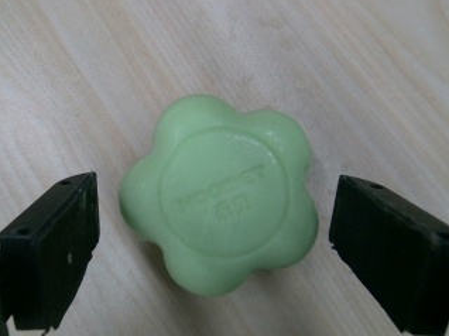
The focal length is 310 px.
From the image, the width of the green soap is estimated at 6.1 centimetres.
